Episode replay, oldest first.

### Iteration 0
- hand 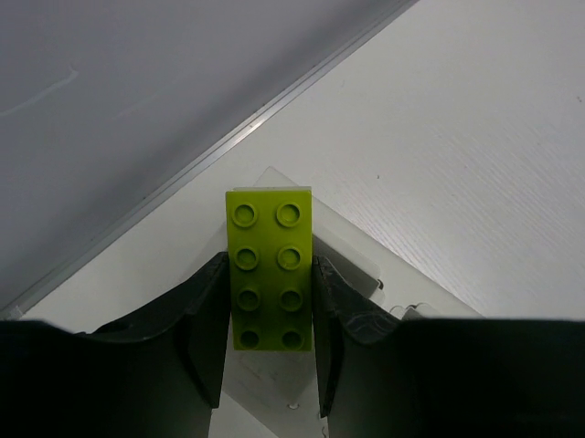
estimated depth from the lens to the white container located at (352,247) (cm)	18.5
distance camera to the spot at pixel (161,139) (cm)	31.9
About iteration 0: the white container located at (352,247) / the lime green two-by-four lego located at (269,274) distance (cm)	6.4

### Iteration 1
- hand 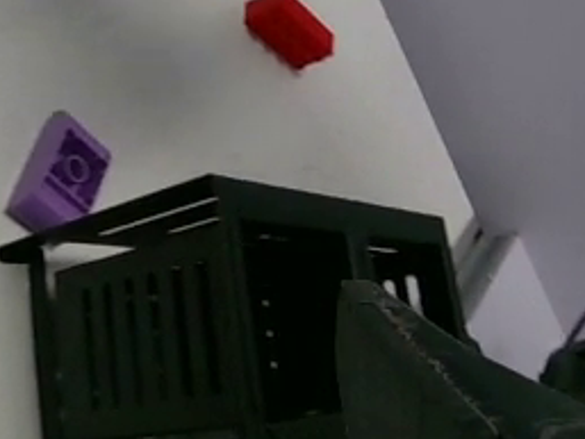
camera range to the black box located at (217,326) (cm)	32.9

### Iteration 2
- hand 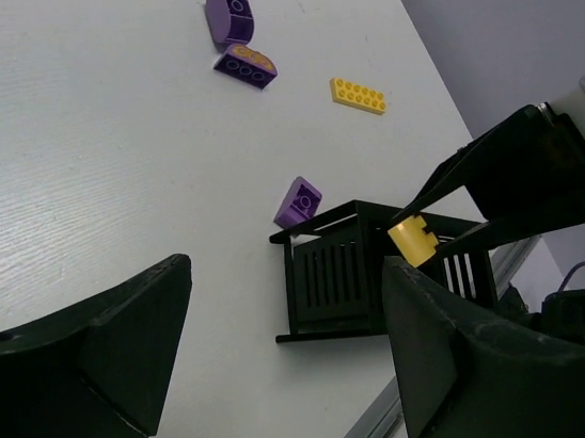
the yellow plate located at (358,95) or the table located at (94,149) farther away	yellow plate
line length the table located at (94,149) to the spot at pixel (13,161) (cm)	6.0
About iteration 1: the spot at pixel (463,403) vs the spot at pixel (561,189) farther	spot at pixel (561,189)

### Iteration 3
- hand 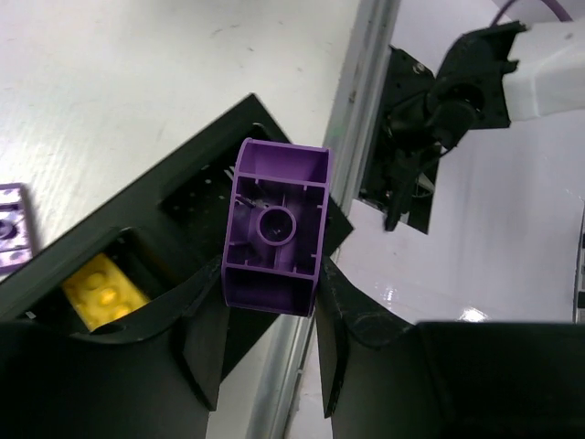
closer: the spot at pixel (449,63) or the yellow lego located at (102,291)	yellow lego located at (102,291)
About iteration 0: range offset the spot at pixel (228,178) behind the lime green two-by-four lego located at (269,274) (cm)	19.8
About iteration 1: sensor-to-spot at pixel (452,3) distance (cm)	85.1

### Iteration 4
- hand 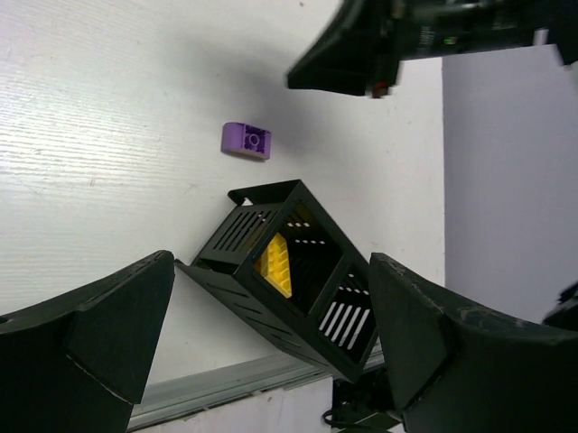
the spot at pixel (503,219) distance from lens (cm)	69.3
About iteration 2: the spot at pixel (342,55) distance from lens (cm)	60.0
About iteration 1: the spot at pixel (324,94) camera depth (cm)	68.5
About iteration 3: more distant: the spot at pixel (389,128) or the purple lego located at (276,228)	spot at pixel (389,128)
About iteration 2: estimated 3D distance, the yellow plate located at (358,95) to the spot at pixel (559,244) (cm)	52.9
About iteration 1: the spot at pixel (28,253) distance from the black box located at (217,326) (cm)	11.8
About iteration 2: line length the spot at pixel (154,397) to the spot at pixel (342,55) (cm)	57.2
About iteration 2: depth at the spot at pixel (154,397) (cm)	11.6
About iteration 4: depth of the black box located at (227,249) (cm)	34.0
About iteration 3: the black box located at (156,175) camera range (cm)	17.9
